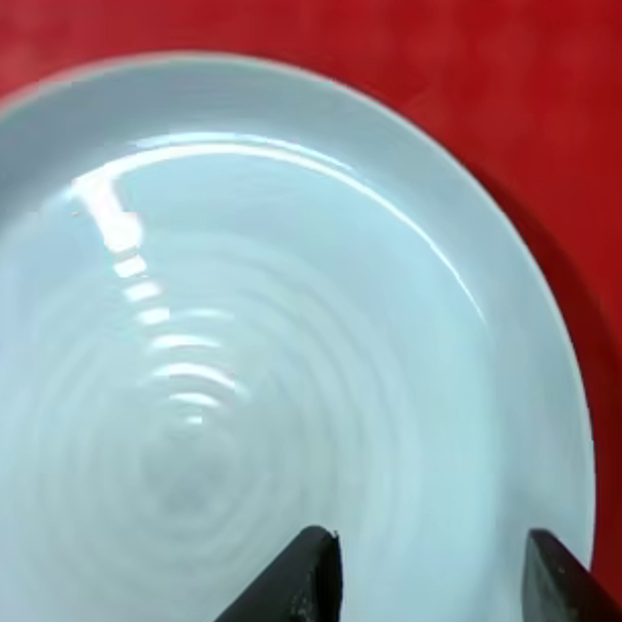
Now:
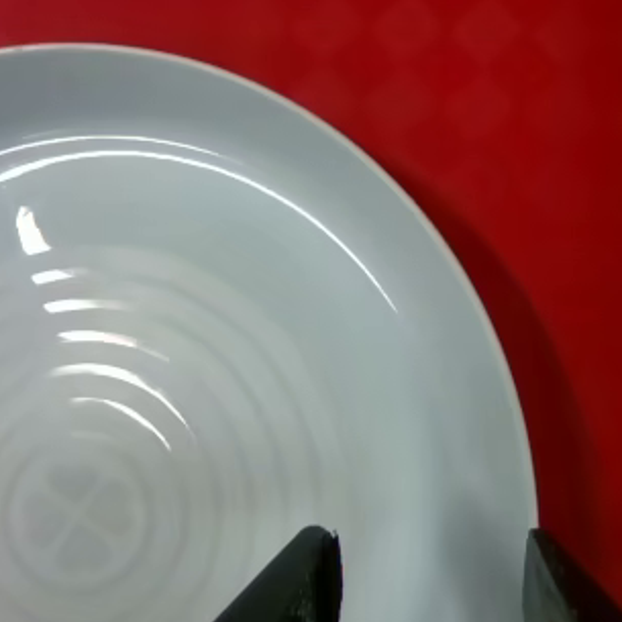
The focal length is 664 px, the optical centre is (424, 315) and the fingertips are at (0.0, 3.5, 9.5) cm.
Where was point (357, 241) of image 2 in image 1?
[442, 240]
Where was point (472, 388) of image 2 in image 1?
[539, 375]
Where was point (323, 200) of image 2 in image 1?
[412, 202]
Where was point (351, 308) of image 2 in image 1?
[432, 300]
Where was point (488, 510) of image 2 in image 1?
[548, 501]
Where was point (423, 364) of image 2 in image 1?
[496, 354]
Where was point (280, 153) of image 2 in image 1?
[375, 159]
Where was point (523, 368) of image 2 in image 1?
[589, 358]
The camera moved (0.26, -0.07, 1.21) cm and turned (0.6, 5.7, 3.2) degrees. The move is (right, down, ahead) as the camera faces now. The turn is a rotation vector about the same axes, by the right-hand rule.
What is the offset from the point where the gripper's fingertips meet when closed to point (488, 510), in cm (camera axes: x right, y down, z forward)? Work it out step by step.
Match in image 1: (548, 501)
Lens distortion: small
Corrected for the turn = (548, 501) rotated by (-0.6, -5.7, -3.2) degrees = (491, 501)
Shift in y = 501 - 510 = -9 px, too small to triangulate
Depth ≈ 12.3 cm
Right of the camera = (x - centre x) × depth / focal length = (488 - 424) × 12.3 / 664 = 1.2 cm
Down from the camera = (y - centre y) × depth / focal length = (510 - 315) × 12.3 / 664 = 3.6 cm
Offset = (right, down, depth) - fingertips = (1.2, 3.6, 12.3) - (0.0, 3.5, 9.5) = (1.2, 0.1, 2.8) cm
Would closing now pinch that exact spot? no
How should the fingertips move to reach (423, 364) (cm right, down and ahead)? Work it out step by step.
Match in image 1: (496, 354)
Lens distortion: small, but there's too little parallax to triangulate reliably
Depth ≈ 13.2 cm
Right of the camera = (x - centre x) × depth / focal length = (423 - 424) × 13.2 / 664 = 0.0 cm
Down from the camera = (y - centre y) × depth / focal length = (364 - 315) × 13.2 / 664 = 1.0 cm
Offset = (right, down, depth) - fingertips = (0.0, 1.0, 13.2) - (0.0, 3.5, 9.5) = (0.0, -2.5, 3.7) cm
Would closing now pinch that exact spot? no
